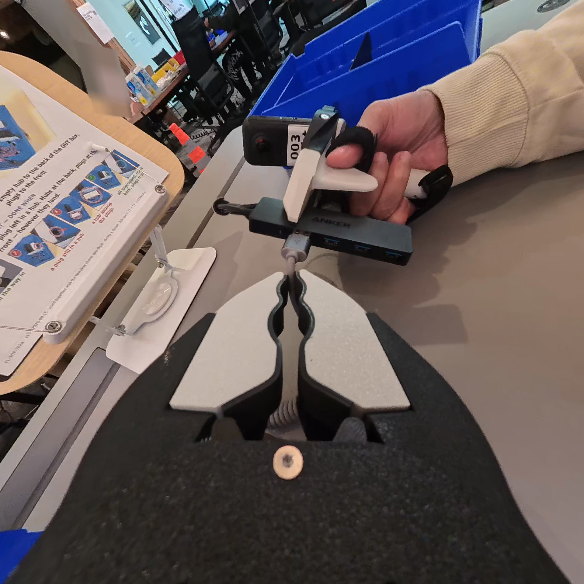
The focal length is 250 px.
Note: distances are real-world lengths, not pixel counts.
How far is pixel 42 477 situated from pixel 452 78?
0.661m

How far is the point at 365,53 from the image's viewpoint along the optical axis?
15.24 inches

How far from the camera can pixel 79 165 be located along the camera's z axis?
0.288m

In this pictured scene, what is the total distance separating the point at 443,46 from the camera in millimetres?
240

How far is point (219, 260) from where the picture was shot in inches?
16.06

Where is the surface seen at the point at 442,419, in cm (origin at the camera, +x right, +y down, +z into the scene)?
(3.7, 3.1, 6.0)

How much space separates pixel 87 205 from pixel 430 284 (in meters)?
0.376

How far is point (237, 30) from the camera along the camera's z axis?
8.342 ft

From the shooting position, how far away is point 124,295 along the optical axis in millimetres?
512

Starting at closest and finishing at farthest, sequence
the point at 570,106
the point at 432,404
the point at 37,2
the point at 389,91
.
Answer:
1. the point at 432,404
2. the point at 570,106
3. the point at 389,91
4. the point at 37,2

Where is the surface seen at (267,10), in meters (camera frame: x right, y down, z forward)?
(-0.264, -3.035, 2.642)

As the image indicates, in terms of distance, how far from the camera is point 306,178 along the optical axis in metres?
0.164

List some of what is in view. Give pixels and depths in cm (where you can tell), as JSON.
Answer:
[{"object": "grey USB cable", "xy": [290, 267]}, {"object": "black hub", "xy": [357, 235], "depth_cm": 15.5}, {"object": "grey table", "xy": [474, 347], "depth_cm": 17.9}, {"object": "white stand", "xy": [159, 299], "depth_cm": 41.1}, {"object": "blue bin", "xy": [379, 63], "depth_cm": 26.6}]

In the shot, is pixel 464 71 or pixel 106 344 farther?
pixel 106 344

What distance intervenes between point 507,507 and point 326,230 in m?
0.138

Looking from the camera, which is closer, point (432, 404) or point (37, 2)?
point (432, 404)

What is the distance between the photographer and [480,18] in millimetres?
309
